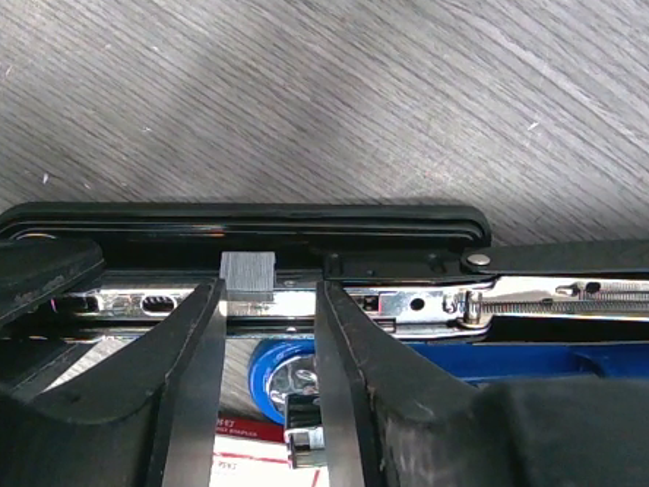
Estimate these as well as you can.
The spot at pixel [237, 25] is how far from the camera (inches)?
6.1
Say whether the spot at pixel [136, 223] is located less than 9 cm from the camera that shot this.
No
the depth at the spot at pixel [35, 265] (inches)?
5.6
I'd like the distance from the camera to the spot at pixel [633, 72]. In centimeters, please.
16.1
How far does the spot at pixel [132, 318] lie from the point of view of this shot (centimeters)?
15.9
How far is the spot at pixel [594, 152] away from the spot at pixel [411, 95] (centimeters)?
5.6
